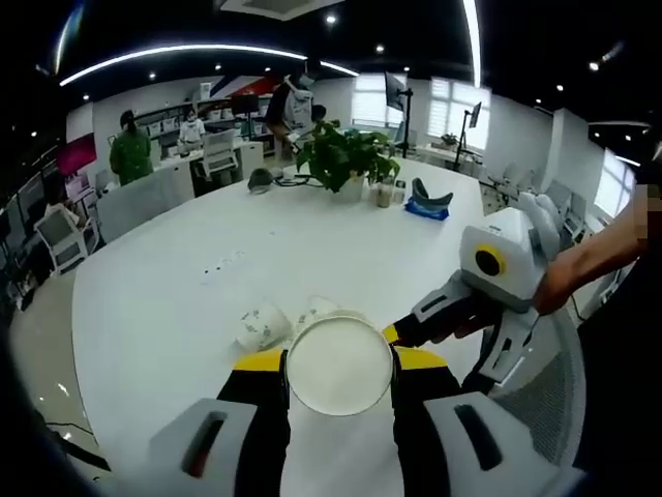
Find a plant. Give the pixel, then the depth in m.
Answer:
(341, 155), 0.696 m

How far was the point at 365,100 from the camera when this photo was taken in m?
4.970

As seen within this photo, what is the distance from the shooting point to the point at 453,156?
2.757 meters

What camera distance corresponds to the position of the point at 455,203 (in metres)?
0.945

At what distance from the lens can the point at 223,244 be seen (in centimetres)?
57.4

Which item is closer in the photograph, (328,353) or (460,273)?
(328,353)

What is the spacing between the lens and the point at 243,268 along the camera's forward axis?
49.5cm

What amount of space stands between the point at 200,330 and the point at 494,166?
595.6cm

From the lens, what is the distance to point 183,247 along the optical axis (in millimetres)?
549

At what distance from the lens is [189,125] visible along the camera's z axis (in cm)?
267.2

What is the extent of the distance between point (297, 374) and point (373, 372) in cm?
3.5

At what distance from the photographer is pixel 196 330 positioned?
0.333 meters

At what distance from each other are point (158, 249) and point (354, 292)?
0.624 m

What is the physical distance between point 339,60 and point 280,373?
6.052 m

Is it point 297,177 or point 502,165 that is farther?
point 502,165

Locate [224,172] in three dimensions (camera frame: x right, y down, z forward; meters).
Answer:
(-1.632, -1.117, 2.786)

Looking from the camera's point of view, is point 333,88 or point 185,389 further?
point 333,88

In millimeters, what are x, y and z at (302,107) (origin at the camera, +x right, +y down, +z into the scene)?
(-249, -1044, 1365)
